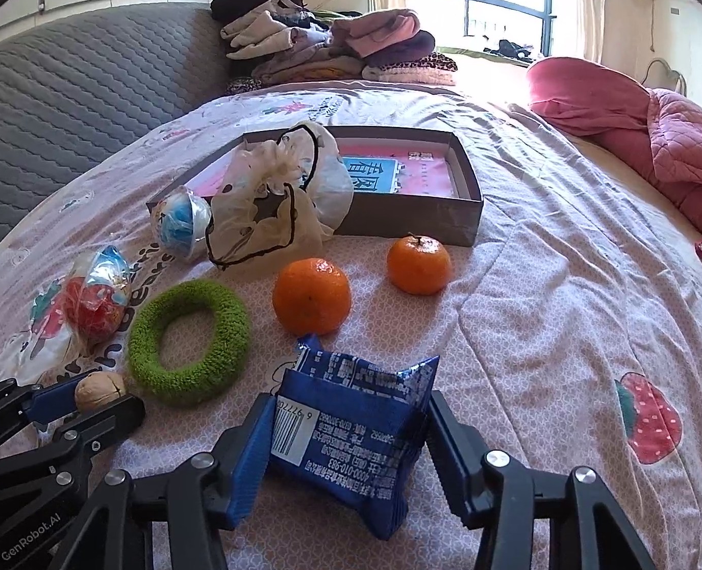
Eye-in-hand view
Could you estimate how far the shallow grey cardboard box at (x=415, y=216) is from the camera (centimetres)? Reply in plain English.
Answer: The camera is separated from the shallow grey cardboard box at (x=415, y=216) by 22.3 centimeters.
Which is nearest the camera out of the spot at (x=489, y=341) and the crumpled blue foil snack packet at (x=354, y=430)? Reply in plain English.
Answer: Measured from the camera, the closer of the spot at (x=489, y=341) and the crumpled blue foil snack packet at (x=354, y=430) is the crumpled blue foil snack packet at (x=354, y=430).
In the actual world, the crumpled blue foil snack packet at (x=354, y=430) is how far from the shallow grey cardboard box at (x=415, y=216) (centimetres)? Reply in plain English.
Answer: The straight-line distance between the crumpled blue foil snack packet at (x=354, y=430) and the shallow grey cardboard box at (x=415, y=216) is 16.8 centimeters.
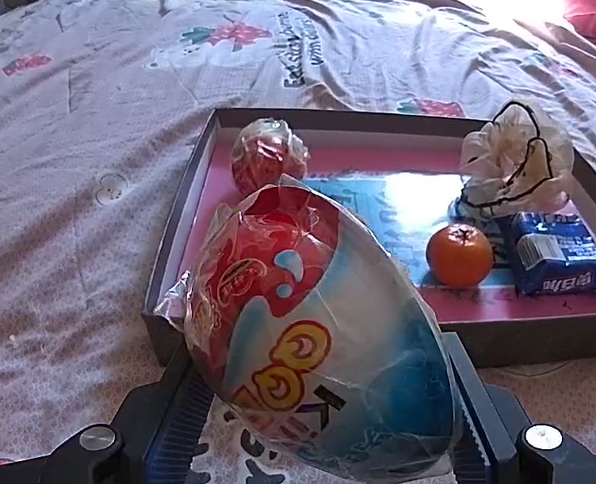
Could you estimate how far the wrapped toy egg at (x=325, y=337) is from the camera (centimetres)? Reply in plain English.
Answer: The camera is separated from the wrapped toy egg at (x=325, y=337) by 8.5 centimeters.
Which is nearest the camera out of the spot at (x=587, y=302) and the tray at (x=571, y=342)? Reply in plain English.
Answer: Measured from the camera, the closer of the spot at (x=587, y=302) and the tray at (x=571, y=342) is the tray at (x=571, y=342).
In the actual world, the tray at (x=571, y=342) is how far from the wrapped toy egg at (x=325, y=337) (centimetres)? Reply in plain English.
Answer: The straight-line distance between the tray at (x=571, y=342) and the wrapped toy egg at (x=325, y=337) is 20.2 centimeters.
